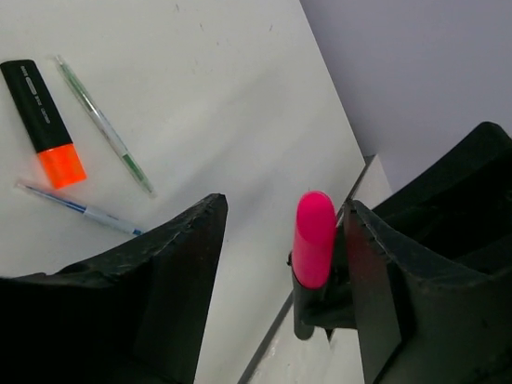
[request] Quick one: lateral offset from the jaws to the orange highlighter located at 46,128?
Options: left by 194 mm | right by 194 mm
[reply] left by 194 mm
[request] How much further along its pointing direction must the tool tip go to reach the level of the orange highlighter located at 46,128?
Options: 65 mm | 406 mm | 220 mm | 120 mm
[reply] 120 mm
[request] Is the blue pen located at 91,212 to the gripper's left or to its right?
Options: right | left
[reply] left
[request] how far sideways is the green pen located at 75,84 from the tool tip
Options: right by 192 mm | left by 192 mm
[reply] left by 192 mm
